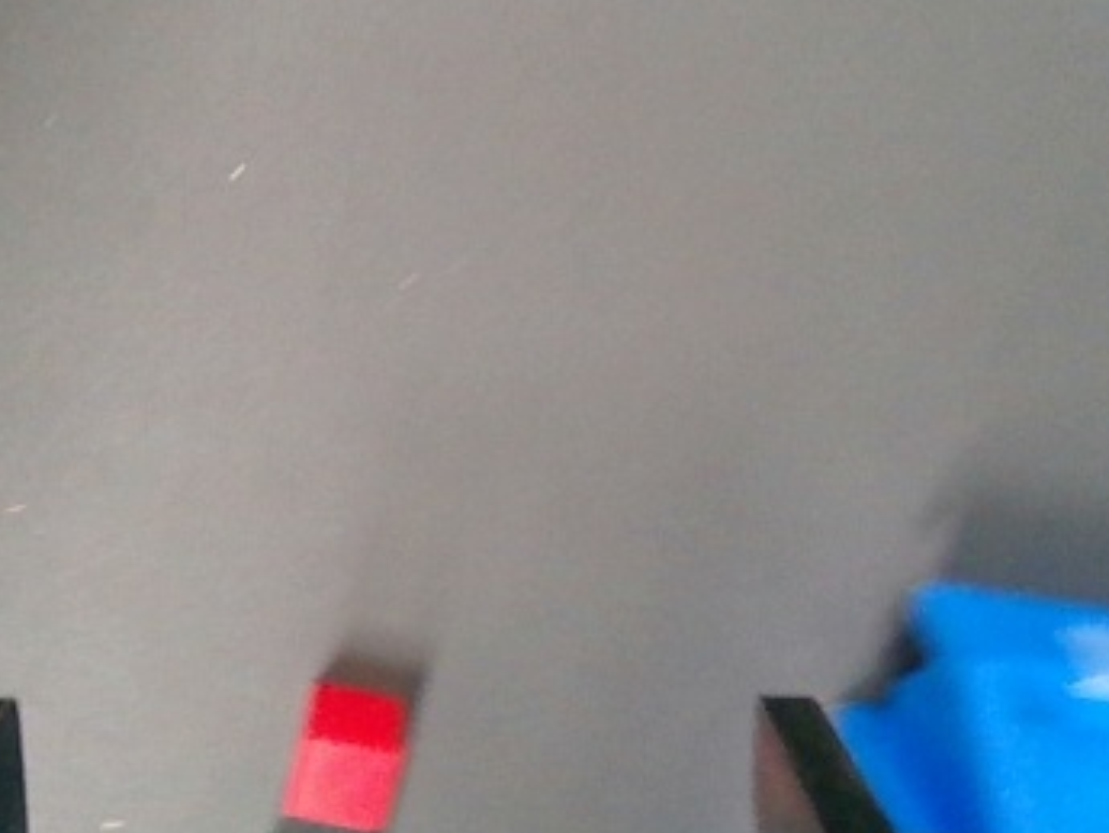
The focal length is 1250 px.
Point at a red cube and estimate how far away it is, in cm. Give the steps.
Pixel: (355, 741)
Edge pixels: (334, 824), (367, 693)
Size in the image = sqrt((367 - 334)^2 + (824 - 693)^2) = 135 px
Actual size ≈ 4.7 cm
Distance from the camera = focal length * actual size / size in the image = 1250 * 4.7 / 135 = 43.5 cm
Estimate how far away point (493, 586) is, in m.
0.465
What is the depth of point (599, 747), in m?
0.485
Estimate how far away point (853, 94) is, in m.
0.434
